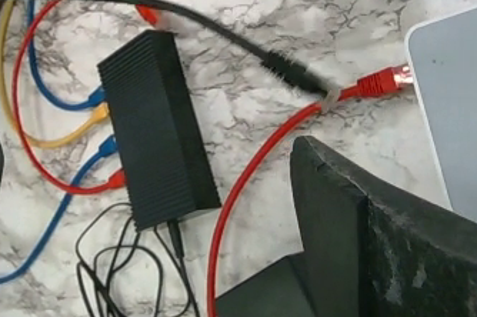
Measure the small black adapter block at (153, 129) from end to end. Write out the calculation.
True span: about 13.7 cm
Edge pixels: (129, 43), (179, 217)
Span in the image = sqrt((179 - 129)^2 + (217 - 43)^2) = 181 px
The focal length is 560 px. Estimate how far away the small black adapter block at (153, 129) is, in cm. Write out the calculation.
Distance = focal length * true span / span in the image = 560 * 13.7 / 181 = 42.4 cm
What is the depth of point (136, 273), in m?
0.46
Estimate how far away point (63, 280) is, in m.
0.52
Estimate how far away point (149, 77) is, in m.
0.42
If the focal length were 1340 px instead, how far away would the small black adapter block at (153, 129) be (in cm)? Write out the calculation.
Distance = focal length * true span / span in the image = 1340 * 13.7 / 181 = 101.4 cm
